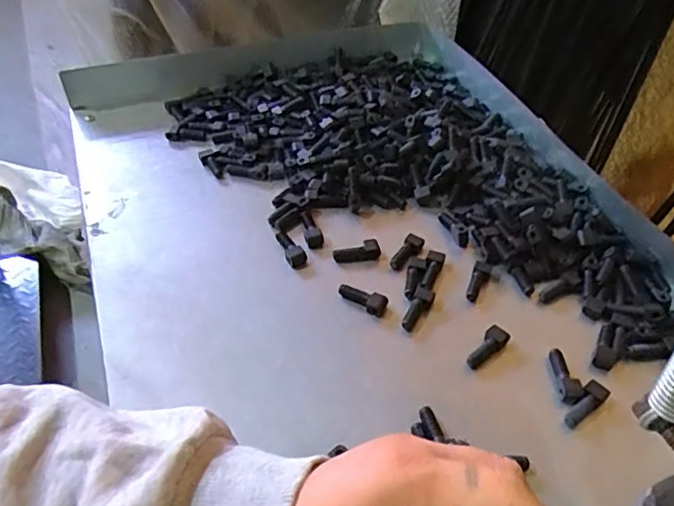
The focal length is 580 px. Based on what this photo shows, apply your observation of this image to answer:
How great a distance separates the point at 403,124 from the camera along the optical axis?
0.528 metres

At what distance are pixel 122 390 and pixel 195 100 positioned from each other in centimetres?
31.6

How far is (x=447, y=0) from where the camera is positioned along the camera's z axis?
1.019 meters

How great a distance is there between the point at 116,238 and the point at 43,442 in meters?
0.215

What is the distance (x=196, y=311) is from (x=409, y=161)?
22.0cm

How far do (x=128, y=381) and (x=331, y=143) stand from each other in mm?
266

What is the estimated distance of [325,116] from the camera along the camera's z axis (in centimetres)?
54.5

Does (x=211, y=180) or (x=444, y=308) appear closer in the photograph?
(x=444, y=308)

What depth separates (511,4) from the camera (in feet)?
3.174

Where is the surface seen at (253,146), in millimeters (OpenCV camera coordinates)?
(-75, -96, 524)

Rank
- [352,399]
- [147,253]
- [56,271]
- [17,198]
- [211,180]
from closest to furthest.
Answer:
[352,399] < [147,253] < [211,180] < [56,271] < [17,198]

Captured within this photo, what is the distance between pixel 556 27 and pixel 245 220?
2.523ft

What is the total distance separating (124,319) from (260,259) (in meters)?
0.102

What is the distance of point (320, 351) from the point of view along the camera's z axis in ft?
1.243

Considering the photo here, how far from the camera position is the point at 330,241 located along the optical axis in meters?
0.447

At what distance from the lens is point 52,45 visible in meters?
2.188

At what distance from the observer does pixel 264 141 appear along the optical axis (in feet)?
1.731

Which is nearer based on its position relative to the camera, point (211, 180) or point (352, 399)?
point (352, 399)

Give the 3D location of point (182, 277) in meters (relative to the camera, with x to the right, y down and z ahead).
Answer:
(-0.112, 0.018, 0.422)

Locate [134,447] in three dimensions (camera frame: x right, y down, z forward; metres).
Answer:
(-0.091, 0.088, 0.264)

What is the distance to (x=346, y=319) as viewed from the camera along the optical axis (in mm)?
395

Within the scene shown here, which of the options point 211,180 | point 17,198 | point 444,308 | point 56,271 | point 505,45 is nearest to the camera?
point 444,308

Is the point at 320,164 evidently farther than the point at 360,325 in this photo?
Yes
